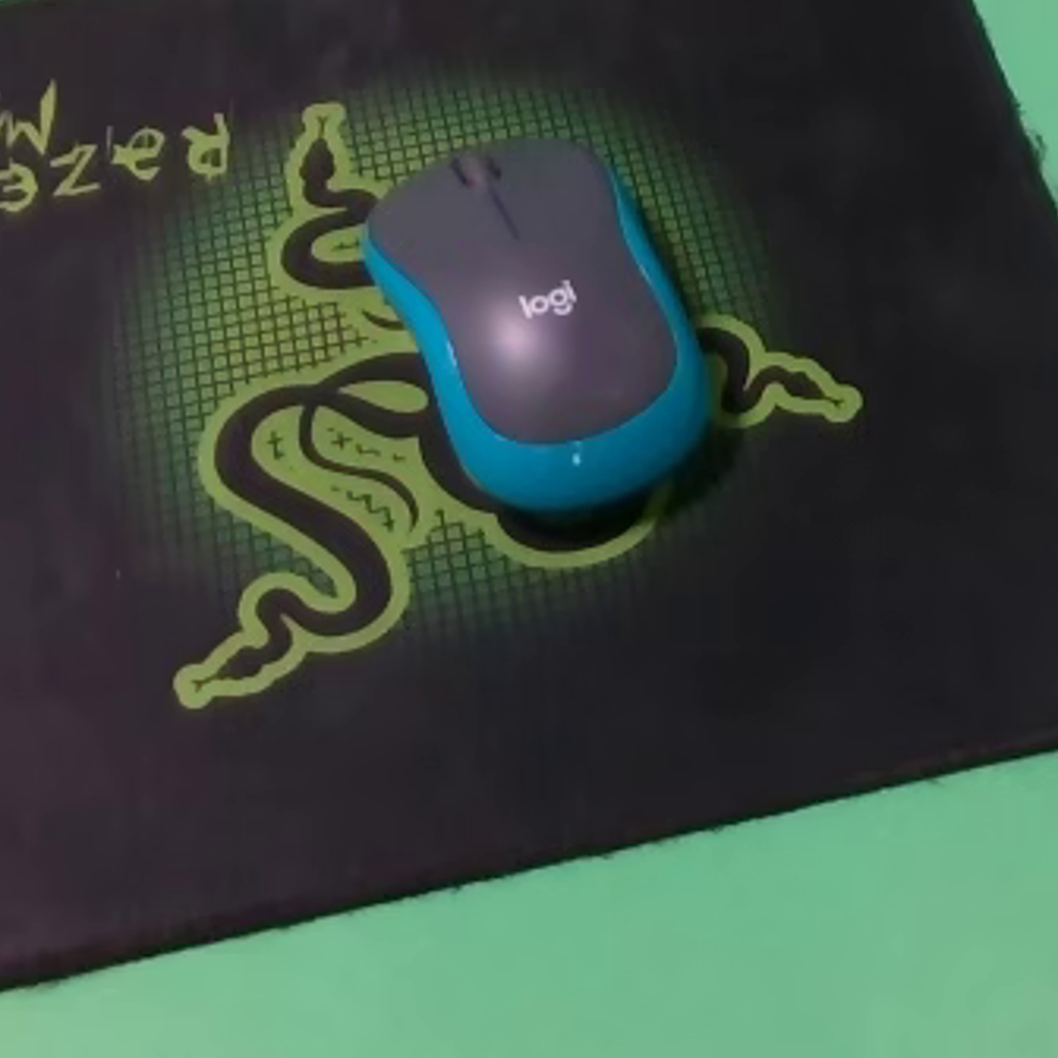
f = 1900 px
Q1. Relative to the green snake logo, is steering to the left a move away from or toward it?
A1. toward

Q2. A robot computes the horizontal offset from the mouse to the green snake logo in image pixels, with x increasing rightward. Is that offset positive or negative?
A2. negative

